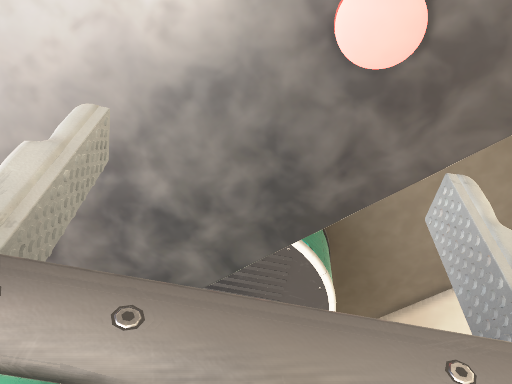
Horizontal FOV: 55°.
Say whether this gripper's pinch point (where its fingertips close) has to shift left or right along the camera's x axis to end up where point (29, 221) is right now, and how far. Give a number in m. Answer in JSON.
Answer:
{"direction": "left", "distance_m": 0.056}

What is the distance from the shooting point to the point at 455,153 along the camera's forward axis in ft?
1.279

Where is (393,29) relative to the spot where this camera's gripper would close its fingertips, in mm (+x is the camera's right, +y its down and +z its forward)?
(87, -102, 169)

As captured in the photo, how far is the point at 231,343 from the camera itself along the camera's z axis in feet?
0.231

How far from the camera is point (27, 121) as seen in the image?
0.392m

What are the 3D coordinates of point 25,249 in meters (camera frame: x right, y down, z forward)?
(-0.050, 0.012, 0.106)

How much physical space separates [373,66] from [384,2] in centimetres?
4.3

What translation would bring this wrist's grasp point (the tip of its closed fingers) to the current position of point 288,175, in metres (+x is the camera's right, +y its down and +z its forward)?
(0.021, -0.005, 0.243)

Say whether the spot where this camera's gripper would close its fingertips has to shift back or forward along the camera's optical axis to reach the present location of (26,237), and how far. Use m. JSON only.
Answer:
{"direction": "back", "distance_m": 0.057}

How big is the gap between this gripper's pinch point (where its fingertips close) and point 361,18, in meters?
0.209

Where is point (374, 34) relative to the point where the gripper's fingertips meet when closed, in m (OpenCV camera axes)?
(0.075, -0.099, 0.171)

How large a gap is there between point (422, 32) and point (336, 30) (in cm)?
5.8

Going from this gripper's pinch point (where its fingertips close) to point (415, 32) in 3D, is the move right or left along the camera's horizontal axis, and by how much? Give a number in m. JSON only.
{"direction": "right", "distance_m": 0.102}

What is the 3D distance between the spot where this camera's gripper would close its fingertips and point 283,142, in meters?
0.230

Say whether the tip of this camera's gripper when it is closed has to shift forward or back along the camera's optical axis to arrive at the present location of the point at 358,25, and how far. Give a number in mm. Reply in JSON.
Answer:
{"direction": "forward", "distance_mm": 169}

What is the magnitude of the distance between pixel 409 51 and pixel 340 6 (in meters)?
0.058

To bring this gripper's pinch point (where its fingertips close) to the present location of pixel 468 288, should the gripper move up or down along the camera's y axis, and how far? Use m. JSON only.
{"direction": "down", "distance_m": 0.035}

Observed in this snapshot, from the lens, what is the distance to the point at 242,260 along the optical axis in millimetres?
459

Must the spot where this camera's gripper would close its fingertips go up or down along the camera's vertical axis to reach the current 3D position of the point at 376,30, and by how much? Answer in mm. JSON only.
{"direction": "up", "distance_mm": 102}

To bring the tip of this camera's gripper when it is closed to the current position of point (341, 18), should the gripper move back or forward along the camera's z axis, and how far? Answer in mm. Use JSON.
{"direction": "forward", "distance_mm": 167}
